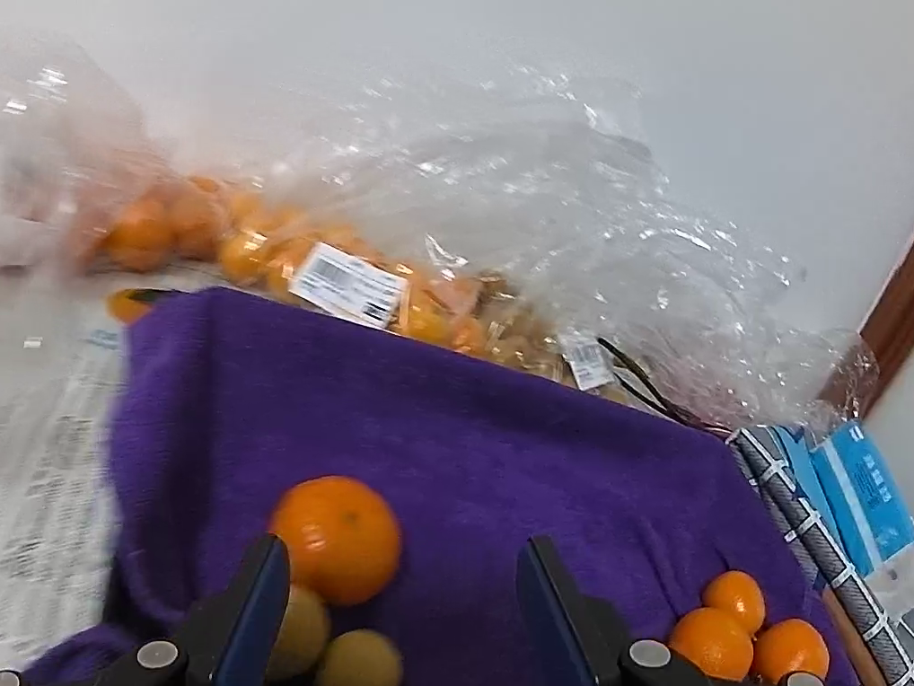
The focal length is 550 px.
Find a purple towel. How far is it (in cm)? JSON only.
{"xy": [250, 397], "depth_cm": 22.0}
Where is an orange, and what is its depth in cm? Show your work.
Pixel: (339, 531)
Edges: (313, 479), (366, 599)
Apparent size = sqrt((366 - 313)^2 + (599 - 479)^2) = 131 px
Physical size ≈ 4.1 cm
Distance = focal length * physical size / apparent size = 550 * 4.1 / 131 = 17.2 cm
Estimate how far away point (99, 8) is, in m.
0.261
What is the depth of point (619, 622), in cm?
8.6
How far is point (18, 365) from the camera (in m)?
0.193
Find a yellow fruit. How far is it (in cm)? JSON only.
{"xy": [359, 672], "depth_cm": 13.8}
